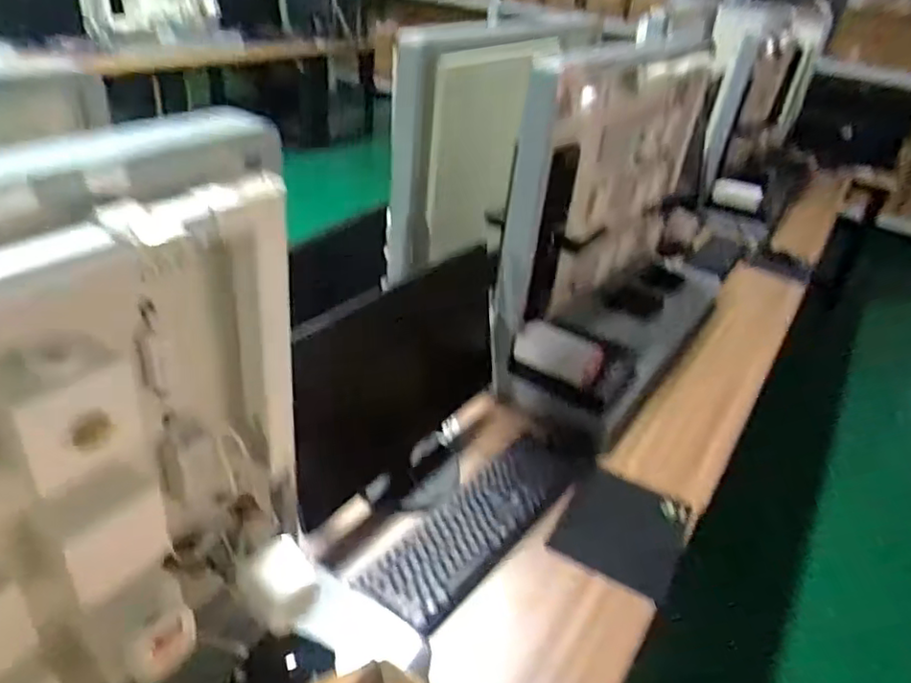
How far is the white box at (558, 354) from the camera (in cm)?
129.2
